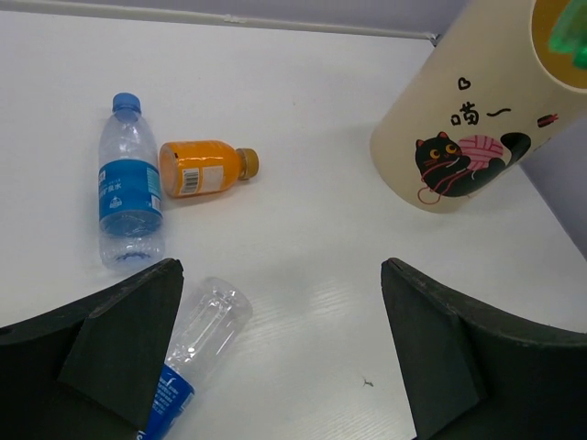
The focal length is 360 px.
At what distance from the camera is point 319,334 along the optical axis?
16.68 inches

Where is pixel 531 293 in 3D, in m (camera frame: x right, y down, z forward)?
(0.376, 0.110, 0.568)

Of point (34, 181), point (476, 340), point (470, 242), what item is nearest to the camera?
point (476, 340)

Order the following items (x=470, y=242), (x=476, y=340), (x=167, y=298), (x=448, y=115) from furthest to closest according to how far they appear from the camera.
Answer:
(x=470, y=242) > (x=448, y=115) > (x=167, y=298) > (x=476, y=340)

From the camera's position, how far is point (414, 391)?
4.42 inches

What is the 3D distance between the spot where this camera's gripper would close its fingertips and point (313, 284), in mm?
309

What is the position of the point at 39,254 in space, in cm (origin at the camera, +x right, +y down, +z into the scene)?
(-26.6, 3.0, 36.7)

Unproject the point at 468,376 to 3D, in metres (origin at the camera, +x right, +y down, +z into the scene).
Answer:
(0.037, 0.032, 0.076)

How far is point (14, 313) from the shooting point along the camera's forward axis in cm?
33.6

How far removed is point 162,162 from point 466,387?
0.417m

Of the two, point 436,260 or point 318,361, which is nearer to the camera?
point 318,361

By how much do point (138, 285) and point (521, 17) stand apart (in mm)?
438

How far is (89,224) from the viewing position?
398mm

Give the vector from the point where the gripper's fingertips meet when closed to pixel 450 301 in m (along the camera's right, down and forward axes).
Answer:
(0.047, 0.004, -0.054)

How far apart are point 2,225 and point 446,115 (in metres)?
0.525

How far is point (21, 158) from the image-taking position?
408mm

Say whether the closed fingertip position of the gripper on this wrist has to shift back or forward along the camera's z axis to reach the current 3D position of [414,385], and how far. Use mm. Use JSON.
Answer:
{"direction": "back", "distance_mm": 37}

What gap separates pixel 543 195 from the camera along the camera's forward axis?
74.9 cm

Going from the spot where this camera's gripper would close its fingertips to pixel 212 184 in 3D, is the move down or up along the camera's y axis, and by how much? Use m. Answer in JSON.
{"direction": "up", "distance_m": 0.065}

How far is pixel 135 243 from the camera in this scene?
1.174 ft

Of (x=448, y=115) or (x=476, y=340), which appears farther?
(x=448, y=115)

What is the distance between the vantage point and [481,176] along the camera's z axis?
0.496 metres

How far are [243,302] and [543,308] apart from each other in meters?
0.477

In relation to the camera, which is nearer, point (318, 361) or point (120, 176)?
point (120, 176)

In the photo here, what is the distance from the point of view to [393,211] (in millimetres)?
556

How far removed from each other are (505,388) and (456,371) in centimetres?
2.0

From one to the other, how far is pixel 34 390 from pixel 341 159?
1.765 ft
